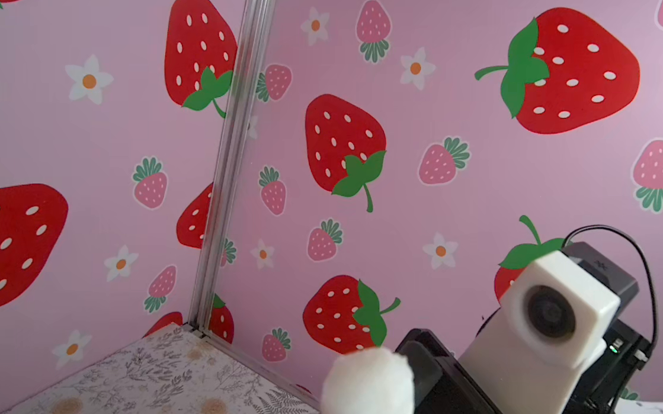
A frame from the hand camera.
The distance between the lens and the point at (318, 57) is 28.7 inches.
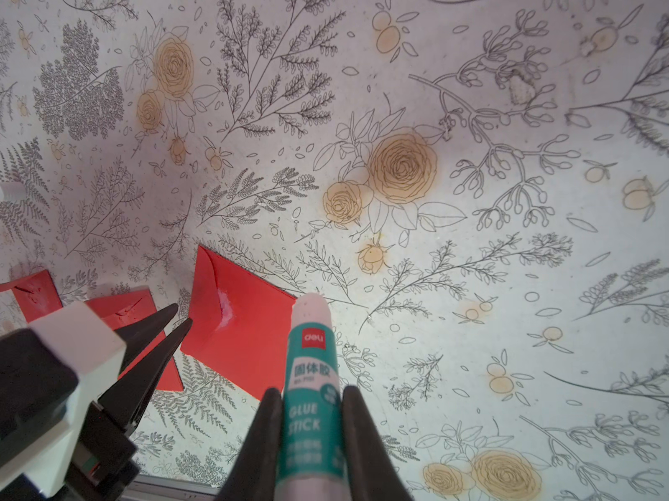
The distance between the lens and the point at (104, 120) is 9.3 inches.
